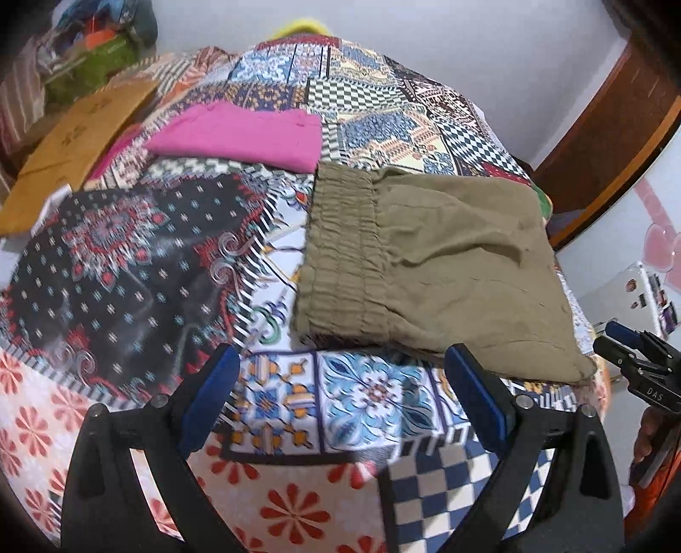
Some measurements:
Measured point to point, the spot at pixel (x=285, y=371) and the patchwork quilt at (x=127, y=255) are 5.8 inches apart.
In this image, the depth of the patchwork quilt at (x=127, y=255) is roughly 5.9 inches.
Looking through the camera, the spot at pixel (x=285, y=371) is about 6.0 inches away.
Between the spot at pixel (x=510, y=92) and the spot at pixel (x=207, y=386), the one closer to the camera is the spot at pixel (x=207, y=386).
